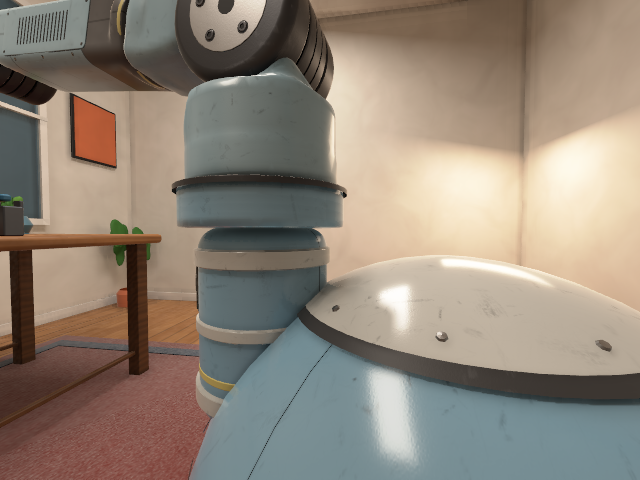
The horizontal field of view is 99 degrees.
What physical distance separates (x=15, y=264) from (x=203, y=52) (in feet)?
6.98

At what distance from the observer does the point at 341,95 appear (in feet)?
9.20

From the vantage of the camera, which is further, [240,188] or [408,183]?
[408,183]

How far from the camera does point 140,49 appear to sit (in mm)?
299

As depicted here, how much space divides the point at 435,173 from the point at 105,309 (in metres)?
3.60

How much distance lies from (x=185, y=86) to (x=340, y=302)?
342mm

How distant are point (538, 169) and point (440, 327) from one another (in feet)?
9.54

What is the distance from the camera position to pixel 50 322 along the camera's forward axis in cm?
237.5

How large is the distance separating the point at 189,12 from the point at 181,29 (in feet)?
0.06

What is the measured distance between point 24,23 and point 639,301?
98.49 inches

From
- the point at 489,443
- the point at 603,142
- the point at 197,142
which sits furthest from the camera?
the point at 603,142

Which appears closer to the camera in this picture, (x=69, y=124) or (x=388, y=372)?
(x=388, y=372)

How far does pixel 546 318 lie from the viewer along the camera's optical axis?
6.56 inches

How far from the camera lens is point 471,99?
103.07 inches

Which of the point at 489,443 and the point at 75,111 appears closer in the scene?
the point at 489,443

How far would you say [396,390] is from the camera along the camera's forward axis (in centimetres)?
14.9

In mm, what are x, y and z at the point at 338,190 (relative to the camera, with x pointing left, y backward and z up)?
(-19, -276, 50)

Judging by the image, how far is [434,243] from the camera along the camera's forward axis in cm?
271.0

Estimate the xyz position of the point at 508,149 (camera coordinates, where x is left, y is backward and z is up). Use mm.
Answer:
(-1790, -2582, 859)

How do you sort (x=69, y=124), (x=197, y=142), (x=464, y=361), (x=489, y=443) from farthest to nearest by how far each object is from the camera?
(x=69, y=124)
(x=197, y=142)
(x=464, y=361)
(x=489, y=443)

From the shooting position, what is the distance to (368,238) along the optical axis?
2808mm

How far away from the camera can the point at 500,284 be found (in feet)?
0.66

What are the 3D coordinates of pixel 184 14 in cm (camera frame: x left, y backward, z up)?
(12.9, -26.0, 21.5)
